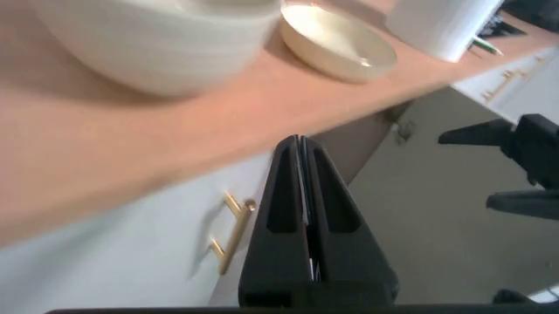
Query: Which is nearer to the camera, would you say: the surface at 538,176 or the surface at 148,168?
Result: The surface at 148,168
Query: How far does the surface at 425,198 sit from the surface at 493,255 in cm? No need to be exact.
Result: 18 centimeters
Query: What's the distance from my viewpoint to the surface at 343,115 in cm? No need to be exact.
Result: 31 centimeters
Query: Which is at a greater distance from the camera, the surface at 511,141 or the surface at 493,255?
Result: The surface at 493,255
